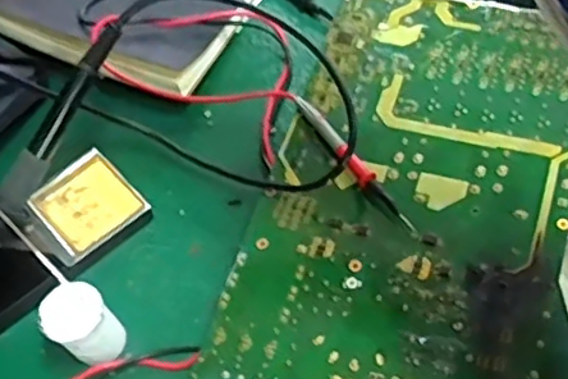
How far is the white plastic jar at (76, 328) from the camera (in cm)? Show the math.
Edges: (55, 287), (109, 361)
True size ~ 5.6 cm
Size in pixels = sqrt((109 - 55)**2 + (361 - 287)**2) = 92 px
Focal length ~ 720 px
Depth = focal length * true size / size in pixels = 720 * 5.6 / 92 = 43.8 cm
